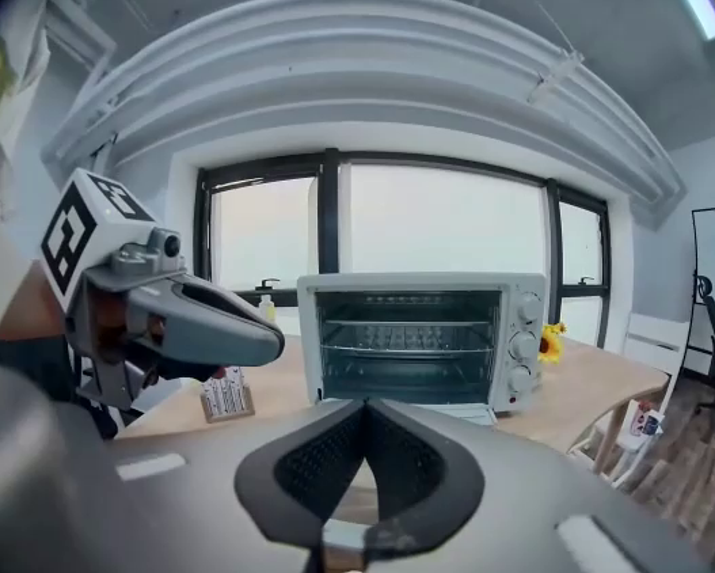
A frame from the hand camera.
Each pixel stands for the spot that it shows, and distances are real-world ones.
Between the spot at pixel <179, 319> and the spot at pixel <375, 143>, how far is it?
133.6 centimeters
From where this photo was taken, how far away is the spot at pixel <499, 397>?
28.4 centimeters
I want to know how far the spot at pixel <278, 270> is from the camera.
129.0 centimeters
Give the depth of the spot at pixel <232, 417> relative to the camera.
33.1 centimeters
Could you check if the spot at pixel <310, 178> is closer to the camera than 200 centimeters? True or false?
True
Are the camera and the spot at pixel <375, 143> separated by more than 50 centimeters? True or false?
True
